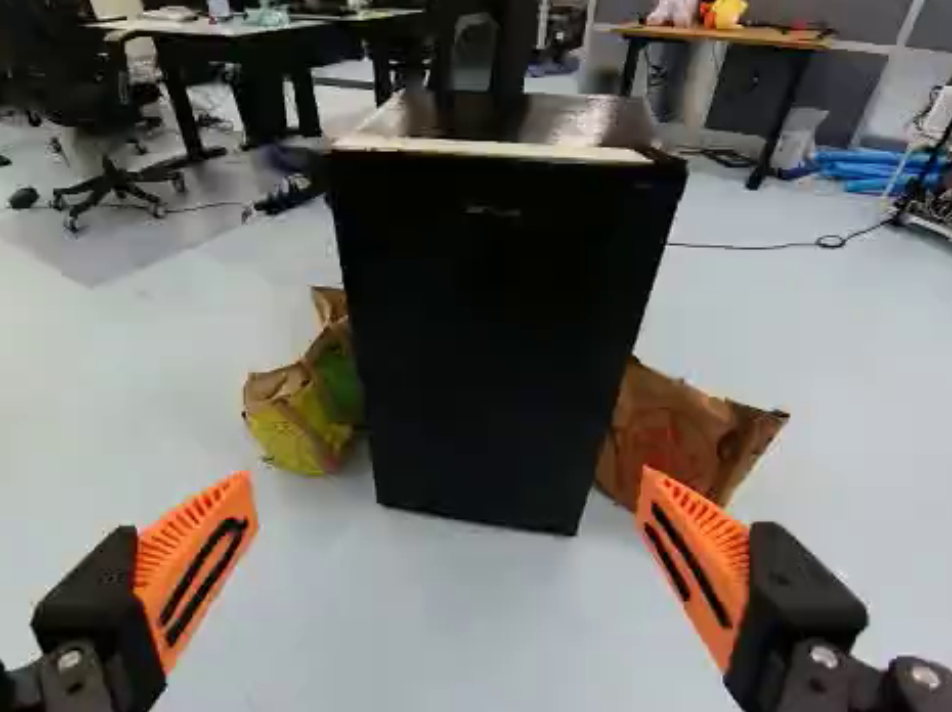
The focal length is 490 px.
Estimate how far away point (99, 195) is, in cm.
241.6
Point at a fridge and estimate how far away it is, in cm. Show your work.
Position in the image: (506, 336)
Opposite edges: (342, 279), (640, 324)
Size in the image = √((640 - 342)² + (324 - 279)²) = 301 px
True size ≈ 44.8 cm
Distance = focal length · true size / size in the image = 490 · 44.8 / 301 = 72.9 cm
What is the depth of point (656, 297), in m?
1.789
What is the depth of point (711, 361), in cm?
151.0
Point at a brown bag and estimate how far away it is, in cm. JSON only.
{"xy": [682, 430], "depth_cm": 102.4}
